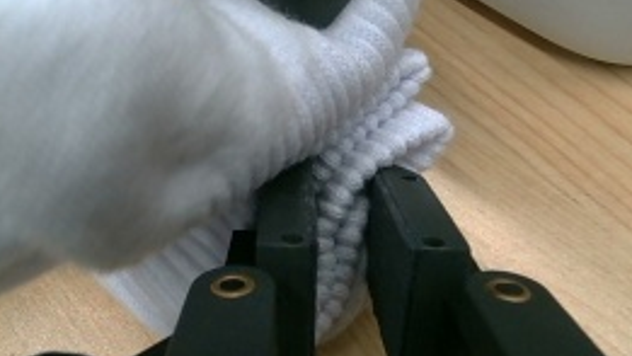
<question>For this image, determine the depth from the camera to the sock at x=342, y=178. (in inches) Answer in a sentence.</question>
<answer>The distance from the camera to the sock at x=342, y=178 is 3.8 in.</answer>
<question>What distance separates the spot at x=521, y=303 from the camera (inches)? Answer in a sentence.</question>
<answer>The z-distance from the camera to the spot at x=521, y=303 is 2.6 in.</answer>
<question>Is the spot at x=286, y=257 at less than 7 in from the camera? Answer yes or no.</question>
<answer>yes</answer>
